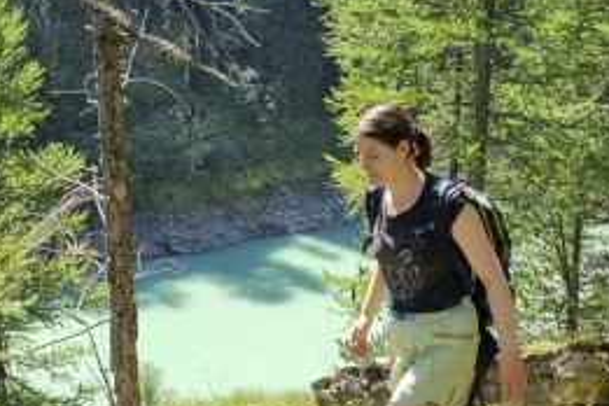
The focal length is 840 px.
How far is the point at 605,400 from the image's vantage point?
5.71 metres

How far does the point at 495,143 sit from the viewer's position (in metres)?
11.5

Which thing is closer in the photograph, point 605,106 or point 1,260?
point 1,260

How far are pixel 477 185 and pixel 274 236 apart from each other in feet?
90.5

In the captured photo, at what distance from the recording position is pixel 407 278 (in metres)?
3.11

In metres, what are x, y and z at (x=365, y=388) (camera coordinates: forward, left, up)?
(7.30, -0.52, -1.61)

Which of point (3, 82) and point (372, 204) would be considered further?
point (3, 82)

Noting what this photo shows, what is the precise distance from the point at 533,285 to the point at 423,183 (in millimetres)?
12011

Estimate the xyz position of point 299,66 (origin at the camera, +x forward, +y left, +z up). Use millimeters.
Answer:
(42712, 256, 6902)

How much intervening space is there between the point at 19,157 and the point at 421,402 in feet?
39.2

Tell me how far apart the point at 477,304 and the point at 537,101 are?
10833mm

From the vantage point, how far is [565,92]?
13.5 m

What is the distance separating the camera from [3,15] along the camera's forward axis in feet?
42.9

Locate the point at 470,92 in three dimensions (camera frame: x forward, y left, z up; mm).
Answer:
(11743, -2284, 1529)

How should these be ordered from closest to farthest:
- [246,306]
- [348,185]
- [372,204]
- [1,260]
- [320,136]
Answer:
[372,204]
[1,260]
[348,185]
[246,306]
[320,136]

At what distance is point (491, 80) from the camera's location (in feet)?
37.0

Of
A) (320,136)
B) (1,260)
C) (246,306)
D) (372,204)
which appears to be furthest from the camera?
(320,136)

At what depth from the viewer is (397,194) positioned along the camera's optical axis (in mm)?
3095

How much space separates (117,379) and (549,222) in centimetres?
1009

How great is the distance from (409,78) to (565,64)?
6.93ft

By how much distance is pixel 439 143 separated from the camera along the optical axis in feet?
37.1

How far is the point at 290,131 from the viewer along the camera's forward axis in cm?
4287

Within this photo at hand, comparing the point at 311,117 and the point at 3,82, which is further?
the point at 311,117
